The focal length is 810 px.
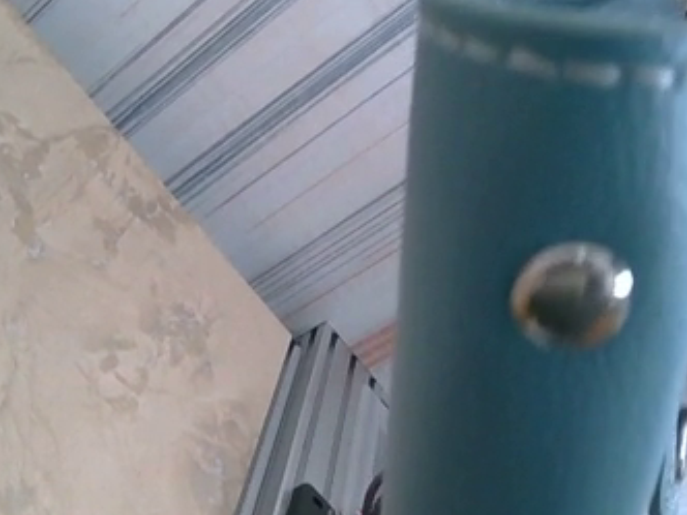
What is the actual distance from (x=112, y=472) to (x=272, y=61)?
0.366 metres

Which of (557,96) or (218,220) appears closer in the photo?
(557,96)

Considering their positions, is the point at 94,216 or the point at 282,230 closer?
the point at 94,216

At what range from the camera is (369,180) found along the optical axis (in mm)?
693

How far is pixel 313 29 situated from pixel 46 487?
41.1 cm

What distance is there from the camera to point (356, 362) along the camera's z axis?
0.766m

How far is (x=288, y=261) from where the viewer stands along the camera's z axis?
28.69 inches

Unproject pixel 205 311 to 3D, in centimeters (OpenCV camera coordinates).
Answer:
(-10.1, 4.0, 58.7)

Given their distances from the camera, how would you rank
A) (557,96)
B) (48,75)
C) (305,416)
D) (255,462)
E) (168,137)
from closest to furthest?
(557,96) < (255,462) < (48,75) < (305,416) < (168,137)

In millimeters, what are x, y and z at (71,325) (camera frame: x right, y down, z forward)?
(-156, 39, 458)

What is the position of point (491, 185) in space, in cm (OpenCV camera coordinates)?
(1.0, -0.5, 5.8)

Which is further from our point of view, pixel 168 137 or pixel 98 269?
pixel 168 137

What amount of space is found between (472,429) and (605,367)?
0.011 meters

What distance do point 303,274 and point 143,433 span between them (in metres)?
0.298

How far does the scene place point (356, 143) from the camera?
2.235 ft

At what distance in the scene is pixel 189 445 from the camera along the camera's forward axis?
0.488 meters

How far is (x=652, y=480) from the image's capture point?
0.068 m

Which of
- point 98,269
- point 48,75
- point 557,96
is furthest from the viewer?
point 48,75

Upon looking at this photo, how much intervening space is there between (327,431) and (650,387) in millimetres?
599

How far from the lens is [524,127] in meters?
0.056

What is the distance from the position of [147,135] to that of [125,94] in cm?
3.8

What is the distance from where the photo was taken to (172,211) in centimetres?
62.5

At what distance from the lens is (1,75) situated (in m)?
0.531
